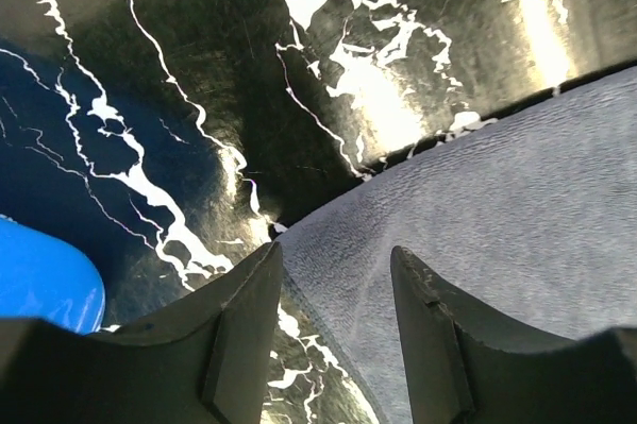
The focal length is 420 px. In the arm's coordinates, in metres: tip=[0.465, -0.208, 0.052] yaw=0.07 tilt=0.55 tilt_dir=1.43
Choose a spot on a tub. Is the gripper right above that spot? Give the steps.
Tub: at (37, 282)
Where the gripper would land: (329, 228)
Error right in the picture ~ -0.107 m
Error up in the picture ~ -0.011 m
Picture right, in the arm's axes = (cos(yaw), sin(yaw)) = (cos(0.07), sin(0.07)) = (0.998, 0.070)
Picture up, in the arm's axes = (-sin(yaw), cos(yaw)) = (-0.070, 0.998)
Move = error right * picture right + error up * picture up = -0.107 * (0.998, 0.070) + (-0.011) * (-0.070, 0.998) = (-0.106, -0.018) m
Goal = tip + move = (0.465, -0.208) + (-0.106, -0.018) = (0.359, -0.226) m
Distance to move = sqrt((-0.106)**2 + (-0.018)**2) = 0.108 m
Lined up (within 0.02 m)? 0.108 >= 0.02, so no
